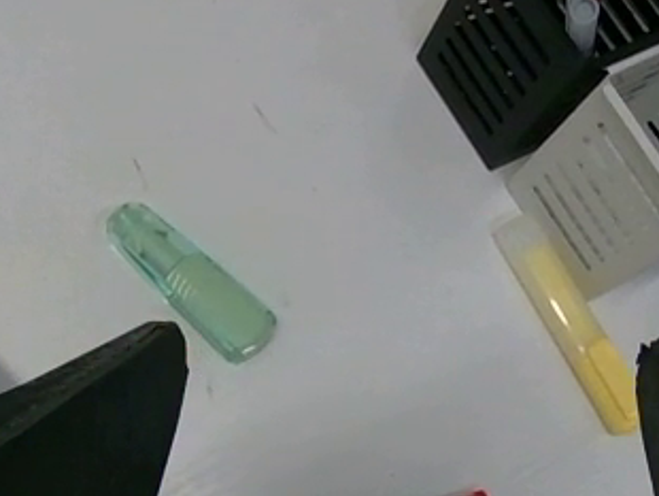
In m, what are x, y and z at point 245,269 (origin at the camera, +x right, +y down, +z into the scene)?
(-0.037, 0.010, 0.384)

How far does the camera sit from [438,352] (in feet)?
1.275

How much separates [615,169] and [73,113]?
0.798 feet

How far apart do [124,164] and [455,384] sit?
181 millimetres

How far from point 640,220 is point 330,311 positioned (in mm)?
145

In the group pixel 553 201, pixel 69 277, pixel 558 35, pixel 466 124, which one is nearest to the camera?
pixel 558 35

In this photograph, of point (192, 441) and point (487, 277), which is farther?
point (487, 277)

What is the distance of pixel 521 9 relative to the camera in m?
0.350

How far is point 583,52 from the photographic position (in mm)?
342

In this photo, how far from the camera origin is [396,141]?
0.425 metres

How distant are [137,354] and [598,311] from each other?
1.068ft

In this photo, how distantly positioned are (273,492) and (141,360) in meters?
0.232

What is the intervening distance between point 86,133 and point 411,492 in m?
0.216

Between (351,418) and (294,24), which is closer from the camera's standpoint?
(351,418)

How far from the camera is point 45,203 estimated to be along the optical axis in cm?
37.7

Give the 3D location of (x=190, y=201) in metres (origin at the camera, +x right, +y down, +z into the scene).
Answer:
(-0.062, -0.021, 0.391)

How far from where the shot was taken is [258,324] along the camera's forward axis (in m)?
0.364

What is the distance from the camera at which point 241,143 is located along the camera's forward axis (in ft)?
1.332

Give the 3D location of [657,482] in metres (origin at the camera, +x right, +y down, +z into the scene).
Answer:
(0.054, 0.038, 0.130)

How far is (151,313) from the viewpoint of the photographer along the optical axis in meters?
0.369

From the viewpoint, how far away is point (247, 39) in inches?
16.84

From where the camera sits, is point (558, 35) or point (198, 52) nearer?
point (558, 35)

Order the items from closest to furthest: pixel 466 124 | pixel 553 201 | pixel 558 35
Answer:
1. pixel 558 35
2. pixel 553 201
3. pixel 466 124
